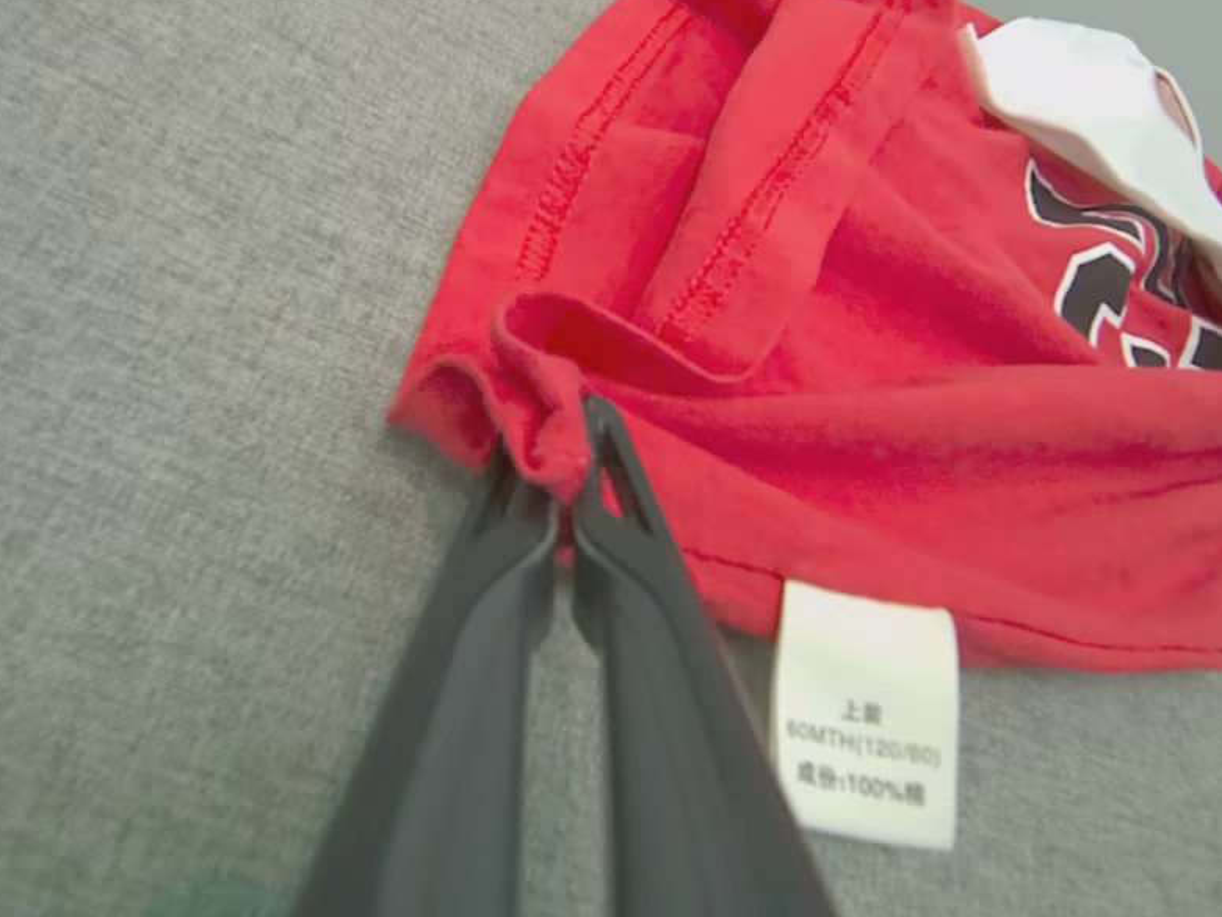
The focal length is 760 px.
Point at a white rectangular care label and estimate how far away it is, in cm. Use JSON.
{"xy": [864, 684], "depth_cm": 10.8}
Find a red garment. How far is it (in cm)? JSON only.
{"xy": [773, 250], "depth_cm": 13.1}
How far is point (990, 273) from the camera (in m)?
0.163
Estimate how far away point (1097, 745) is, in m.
0.135
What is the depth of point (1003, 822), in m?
0.121
